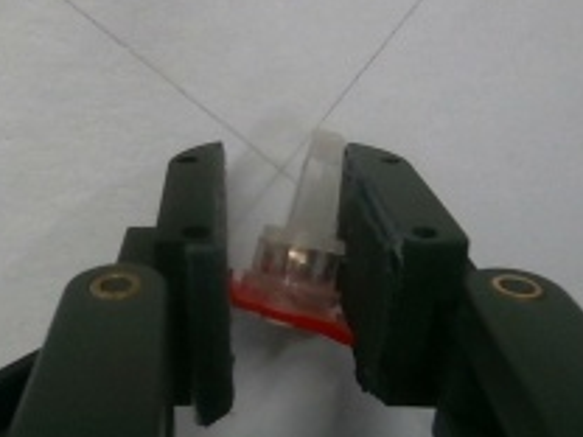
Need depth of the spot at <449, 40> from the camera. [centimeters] 11.9 cm.
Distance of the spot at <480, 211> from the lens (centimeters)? The depth is 11.4 cm.
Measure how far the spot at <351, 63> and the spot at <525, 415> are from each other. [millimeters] Around 74 mm, point to point.
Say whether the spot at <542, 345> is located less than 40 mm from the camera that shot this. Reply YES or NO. NO.
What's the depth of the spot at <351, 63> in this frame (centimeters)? Looks like 11.7 cm.
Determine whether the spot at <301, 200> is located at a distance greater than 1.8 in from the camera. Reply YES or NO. YES.
